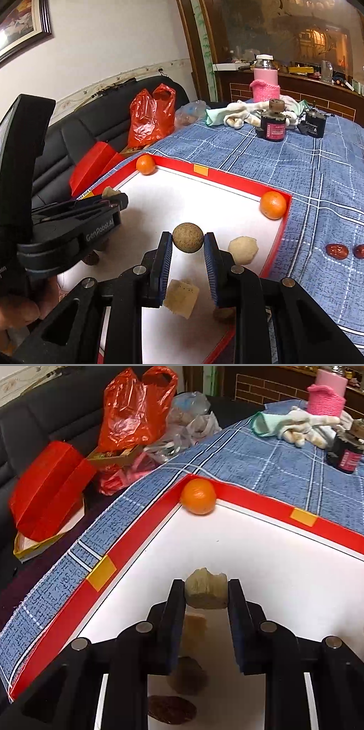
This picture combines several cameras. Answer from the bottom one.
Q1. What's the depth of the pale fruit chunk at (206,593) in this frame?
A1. 105 mm.

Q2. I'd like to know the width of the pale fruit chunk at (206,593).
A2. 22 mm.

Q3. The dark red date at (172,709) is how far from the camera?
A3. 91 mm.

